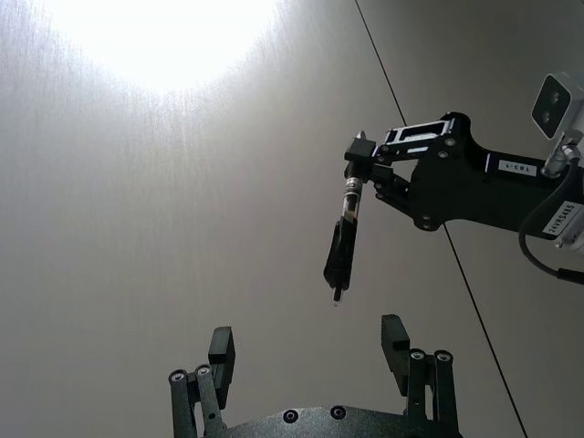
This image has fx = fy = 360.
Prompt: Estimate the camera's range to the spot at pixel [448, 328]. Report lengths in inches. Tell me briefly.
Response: Along the camera's viewing axis, the spot at pixel [448, 328] is 19.7in out.

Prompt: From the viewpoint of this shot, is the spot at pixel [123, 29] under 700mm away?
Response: yes

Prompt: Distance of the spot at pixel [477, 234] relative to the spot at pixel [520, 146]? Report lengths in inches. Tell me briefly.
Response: Between the spot at pixel [520, 146] and the spot at pixel [477, 234], the distance is 9.3in.

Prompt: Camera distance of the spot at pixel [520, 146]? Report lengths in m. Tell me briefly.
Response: Along the camera's viewing axis, the spot at pixel [520, 146] is 0.691m out.

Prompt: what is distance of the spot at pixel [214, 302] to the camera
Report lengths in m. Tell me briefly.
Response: The spot at pixel [214, 302] is at a depth of 0.415m.

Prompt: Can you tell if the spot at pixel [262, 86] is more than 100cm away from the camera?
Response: no

